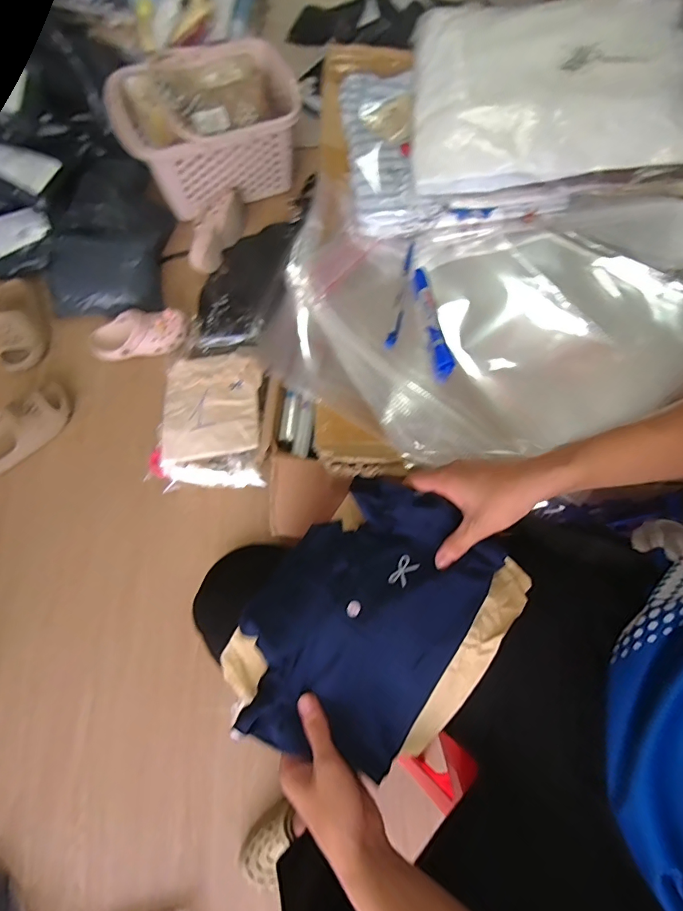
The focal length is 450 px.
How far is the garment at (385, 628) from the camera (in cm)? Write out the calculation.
Opposite edges: (430, 494), (283, 753)
Real size ≈ 28.5 cm
Apparent size = √((430 - 283)² + (753 - 494)²) = 298 px
Depth = focal length · real size / apparent size = 450 · 28.5 / 298 = 43.0 cm
